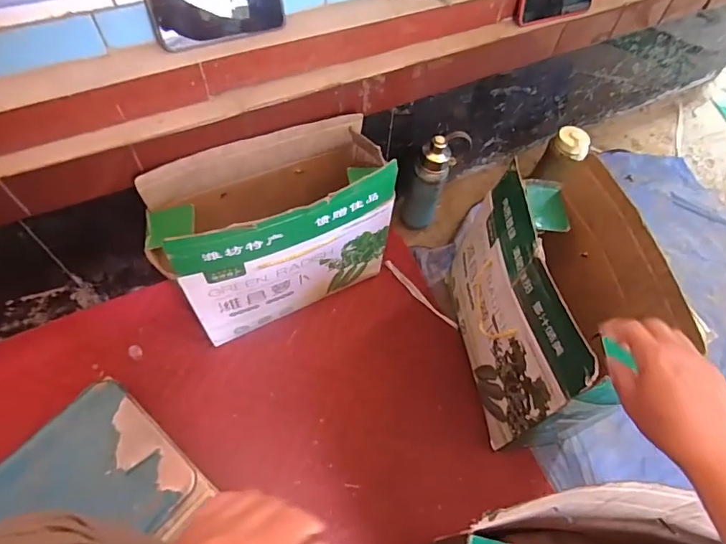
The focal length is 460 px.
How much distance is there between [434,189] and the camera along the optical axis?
906 millimetres

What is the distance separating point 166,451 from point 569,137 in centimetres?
90.8

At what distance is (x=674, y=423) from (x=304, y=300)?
0.624 meters

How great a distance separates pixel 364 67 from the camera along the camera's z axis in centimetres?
67.7

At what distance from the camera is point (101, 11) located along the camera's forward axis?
1.725 ft

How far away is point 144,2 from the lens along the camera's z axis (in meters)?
0.535

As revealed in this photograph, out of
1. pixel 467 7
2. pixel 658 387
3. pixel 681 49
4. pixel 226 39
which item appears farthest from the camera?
pixel 681 49

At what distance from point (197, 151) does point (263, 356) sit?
0.390m

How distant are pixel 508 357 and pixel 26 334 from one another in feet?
2.645

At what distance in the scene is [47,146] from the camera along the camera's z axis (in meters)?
0.571

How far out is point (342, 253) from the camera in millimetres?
795

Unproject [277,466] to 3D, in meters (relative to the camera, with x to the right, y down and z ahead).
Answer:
(-0.137, 0.313, 0.775)

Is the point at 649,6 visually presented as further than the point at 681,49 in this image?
No

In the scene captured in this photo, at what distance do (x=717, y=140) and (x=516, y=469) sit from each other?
3.254 ft

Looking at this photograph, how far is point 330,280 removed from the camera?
2.790 feet

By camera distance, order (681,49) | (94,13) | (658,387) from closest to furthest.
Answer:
1. (658,387)
2. (94,13)
3. (681,49)

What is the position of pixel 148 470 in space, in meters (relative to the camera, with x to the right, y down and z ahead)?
(-0.299, 0.275, 0.675)

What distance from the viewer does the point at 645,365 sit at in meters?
0.386

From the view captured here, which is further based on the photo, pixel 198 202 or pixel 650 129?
pixel 650 129

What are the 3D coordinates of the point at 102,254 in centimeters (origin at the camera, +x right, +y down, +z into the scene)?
(-43.5, -3.1, 78.8)

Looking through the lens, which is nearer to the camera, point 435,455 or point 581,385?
point 581,385

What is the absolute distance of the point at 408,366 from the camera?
2.831ft

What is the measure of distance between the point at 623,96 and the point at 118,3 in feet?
3.732
